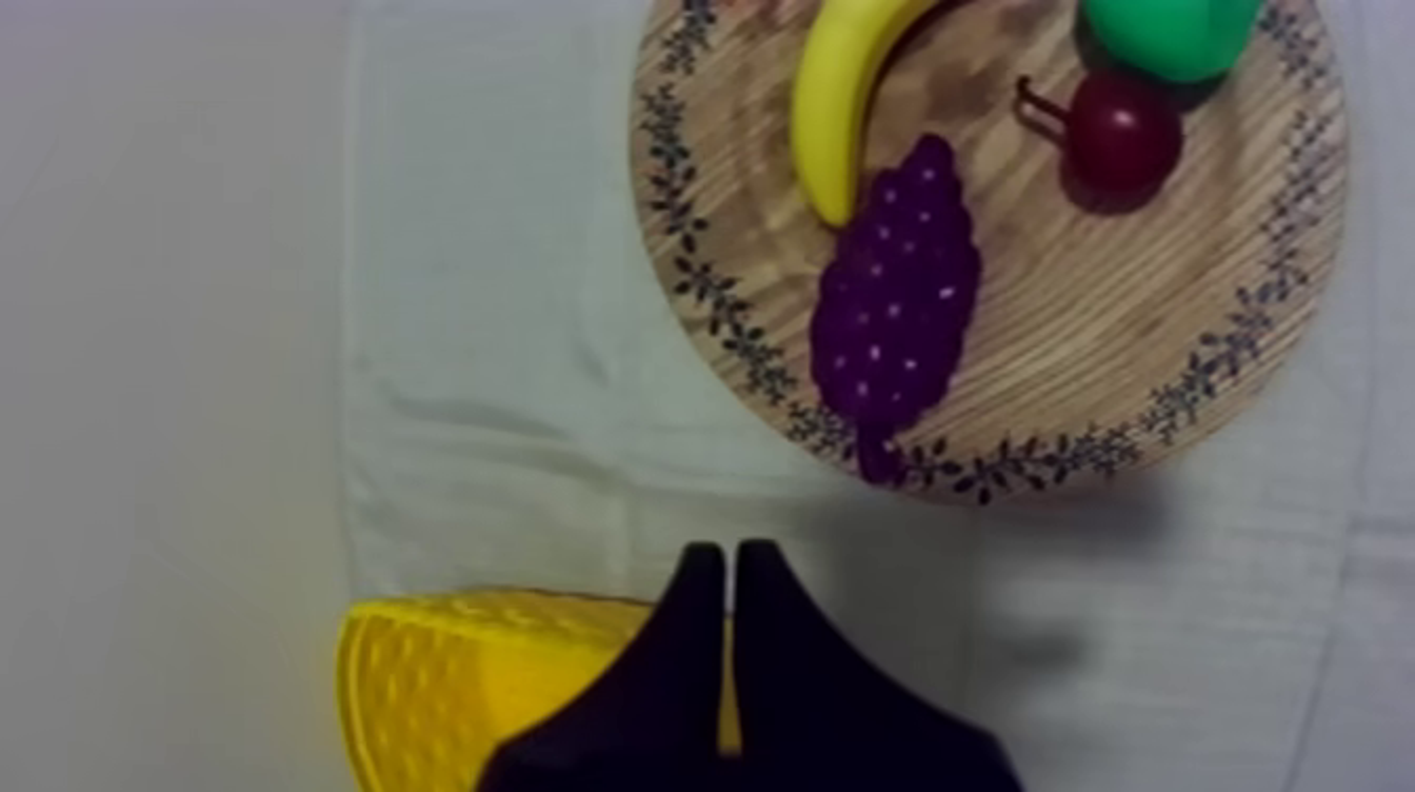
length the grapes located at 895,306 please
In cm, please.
12.8 cm
